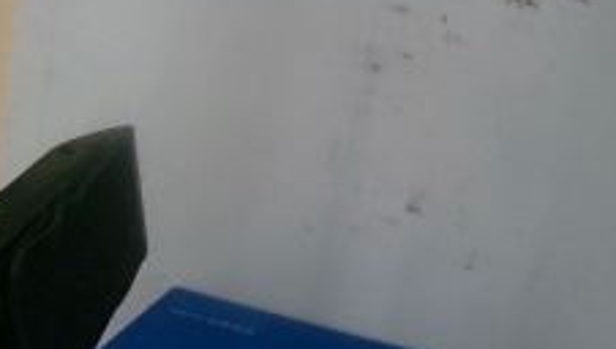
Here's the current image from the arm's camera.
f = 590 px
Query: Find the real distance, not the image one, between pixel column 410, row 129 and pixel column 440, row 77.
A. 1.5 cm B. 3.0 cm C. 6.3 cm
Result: B
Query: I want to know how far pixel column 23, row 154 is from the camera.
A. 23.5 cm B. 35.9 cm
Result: B
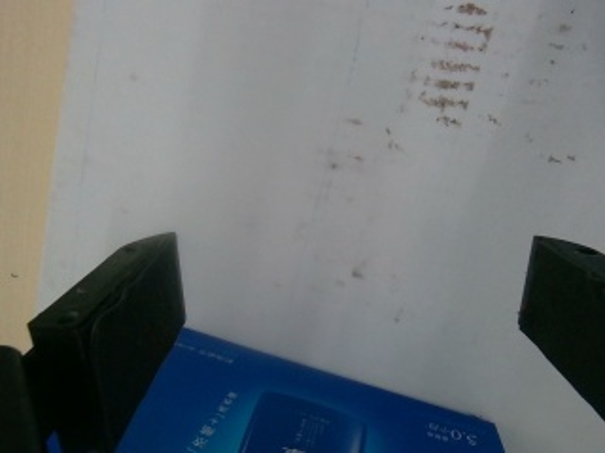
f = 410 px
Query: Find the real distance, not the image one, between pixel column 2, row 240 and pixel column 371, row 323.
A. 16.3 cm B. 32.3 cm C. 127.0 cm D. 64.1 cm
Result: B
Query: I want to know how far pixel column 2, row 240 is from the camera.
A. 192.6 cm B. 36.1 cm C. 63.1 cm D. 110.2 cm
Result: B
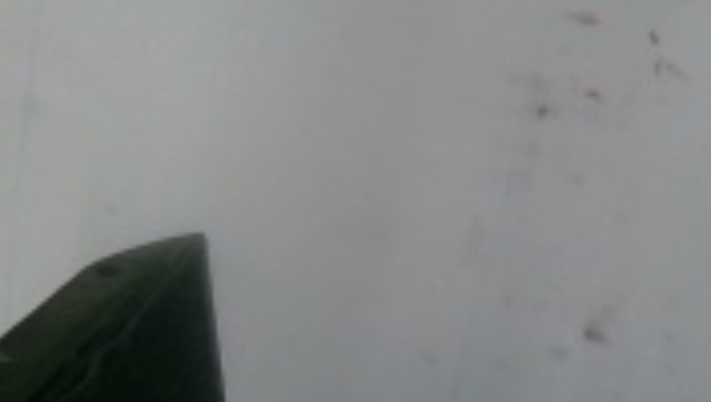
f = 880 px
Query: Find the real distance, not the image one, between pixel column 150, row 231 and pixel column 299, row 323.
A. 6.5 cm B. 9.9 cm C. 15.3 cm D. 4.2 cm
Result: A
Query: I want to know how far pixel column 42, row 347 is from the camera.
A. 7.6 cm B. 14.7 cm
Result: A
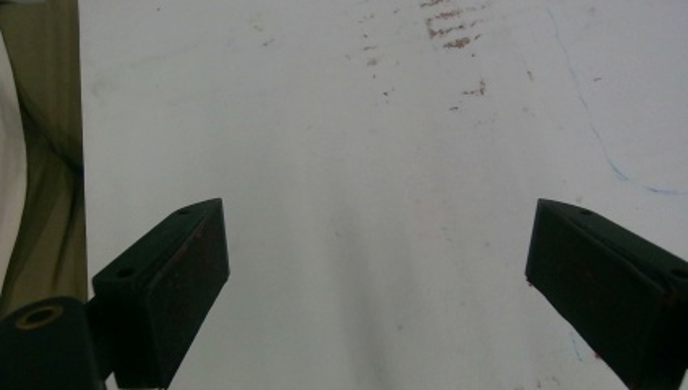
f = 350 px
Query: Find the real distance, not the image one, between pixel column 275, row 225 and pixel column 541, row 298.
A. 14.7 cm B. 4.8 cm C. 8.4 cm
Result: A
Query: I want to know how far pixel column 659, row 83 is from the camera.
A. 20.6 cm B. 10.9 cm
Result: A
